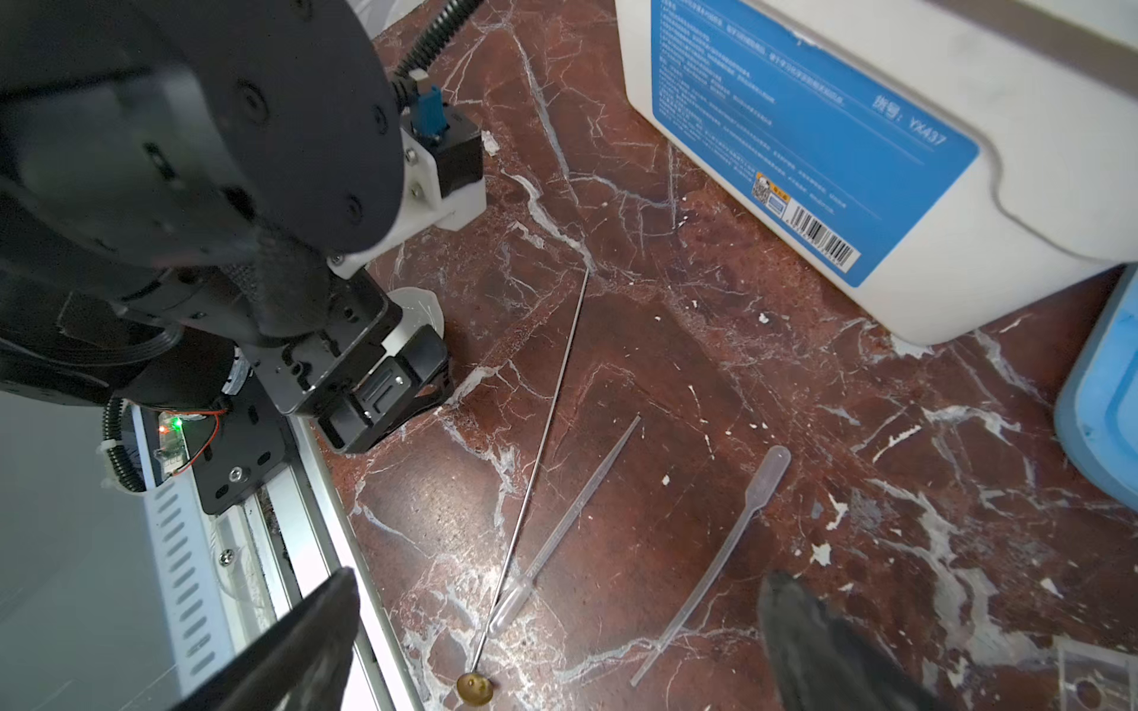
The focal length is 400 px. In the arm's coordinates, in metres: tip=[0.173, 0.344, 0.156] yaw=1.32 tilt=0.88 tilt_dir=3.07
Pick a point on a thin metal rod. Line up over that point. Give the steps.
Thin metal rod: pixel (539, 455)
Where the gripper would land: (606, 554)
Offset right in the image ≈ -0.038 m
Offset up in the image ≈ 0.053 m
Image right, in the arm's axes = (cos(yaw), sin(yaw)) = (cos(1.32), sin(1.32)) = (0.248, 0.969)
Image up, in the arm's axes = (-sin(yaw), cos(yaw)) = (-0.969, 0.248)
Move = offset right × image right + offset up × image up = -0.038 × (0.248, 0.969) + 0.053 × (-0.969, 0.248) = (-0.061, -0.024) m
Target = tip + move = (0.173, 0.344) + (-0.061, -0.024) = (0.112, 0.320) m
Length of the move = √((-0.061)² + (-0.024)²) = 0.066 m
Lined up before the move (within 0.02 m)? 0.066 ≥ 0.02, so no
